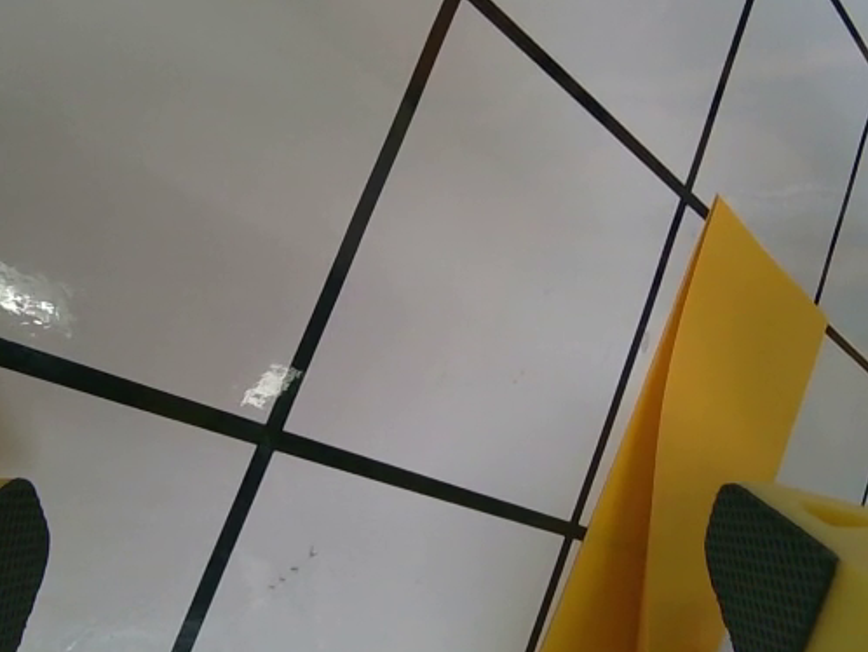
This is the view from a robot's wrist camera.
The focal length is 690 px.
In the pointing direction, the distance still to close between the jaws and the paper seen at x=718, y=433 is 10.7 cm.
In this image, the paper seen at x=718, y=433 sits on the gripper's right.
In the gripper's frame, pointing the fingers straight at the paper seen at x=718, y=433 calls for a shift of 11.3 cm to the right and 7.7 cm down.
